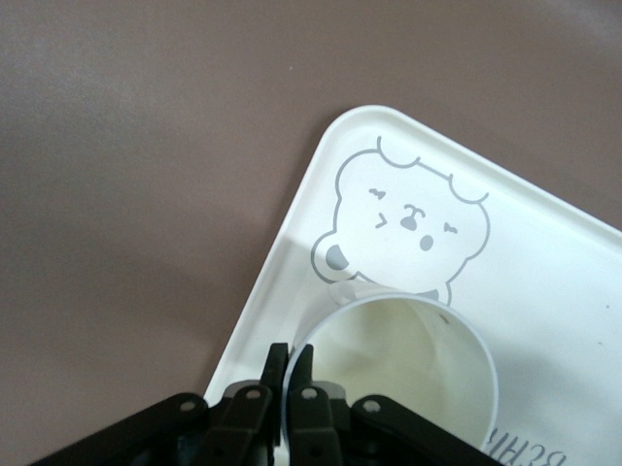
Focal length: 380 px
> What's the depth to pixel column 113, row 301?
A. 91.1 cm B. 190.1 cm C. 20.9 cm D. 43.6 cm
C. 20.9 cm
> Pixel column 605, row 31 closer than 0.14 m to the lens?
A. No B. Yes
A. No
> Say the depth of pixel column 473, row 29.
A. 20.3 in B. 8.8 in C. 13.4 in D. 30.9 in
B. 8.8 in
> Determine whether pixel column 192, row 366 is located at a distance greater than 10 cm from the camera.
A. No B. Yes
B. Yes
